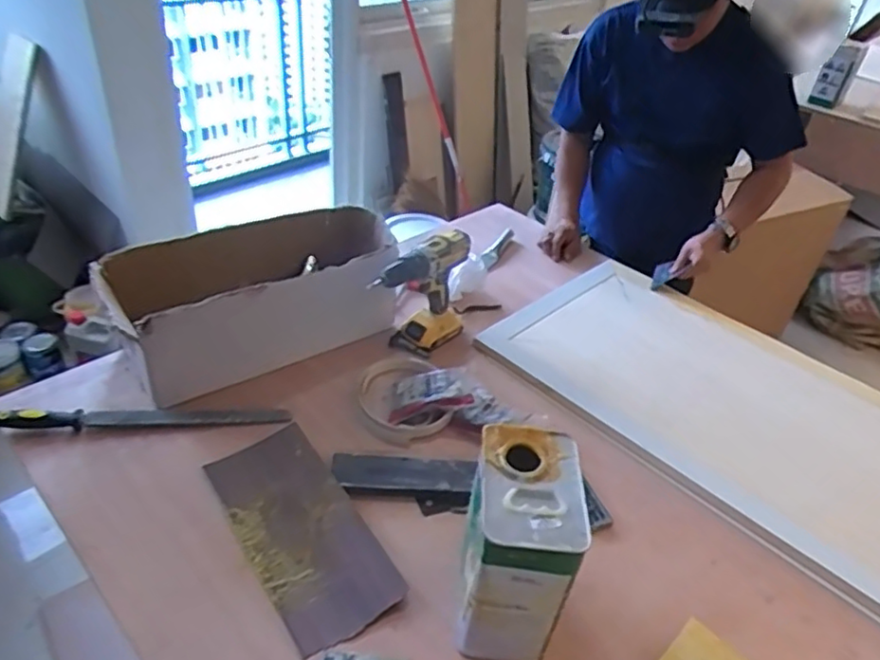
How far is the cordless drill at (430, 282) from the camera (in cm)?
114.0
